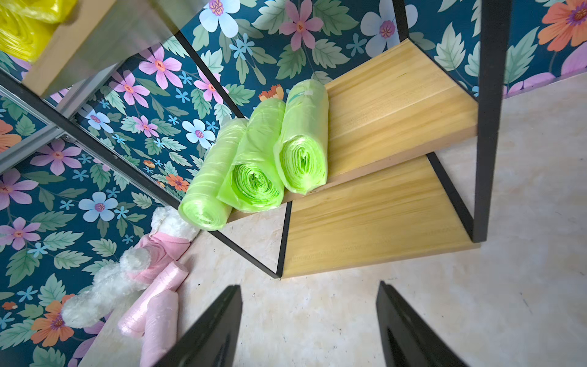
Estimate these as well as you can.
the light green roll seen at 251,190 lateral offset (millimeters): left by 51
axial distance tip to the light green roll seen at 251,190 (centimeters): 10.9
